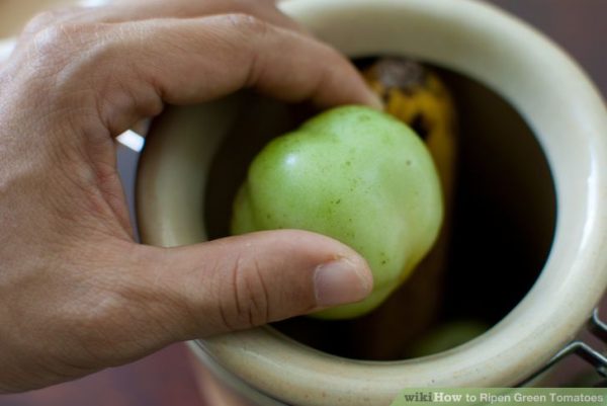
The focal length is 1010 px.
Check whether the distance from the camera to the green tomato at (349,192) exceeds 100 mm.
Answer: yes
Please report the distance between the lens and the point at (234,325). In millimetres, please. Just the number.
Answer: 275
So how far is the green tomato at (349,192) from the point at (190,141)? In millimetres, please. Just the number.
Answer: 58
Distance of the point at (243,158) from the lens? In millimetres, please. Just the number.
Answer: 346
How far from the point at (517,105) is the point at (234,325)? In millimetres, please. Just the number.
Answer: 122
Let me know the depth of the point at (517,105). In millimetres, please. Just the number.
Answer: 328
Is the point at (190,141) less than 200 mm from the camera?
Answer: no
